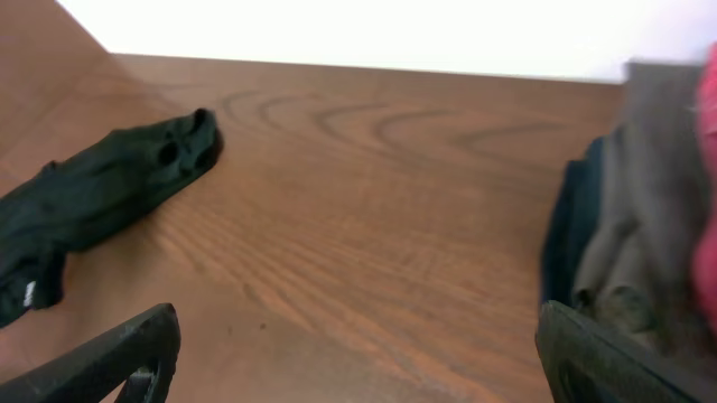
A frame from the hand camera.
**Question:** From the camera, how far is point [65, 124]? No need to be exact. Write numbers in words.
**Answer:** Thirty inches

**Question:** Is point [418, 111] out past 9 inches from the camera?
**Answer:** Yes

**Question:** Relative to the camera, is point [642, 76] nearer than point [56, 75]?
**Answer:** Yes

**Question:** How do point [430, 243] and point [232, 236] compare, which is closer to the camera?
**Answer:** Point [430, 243]

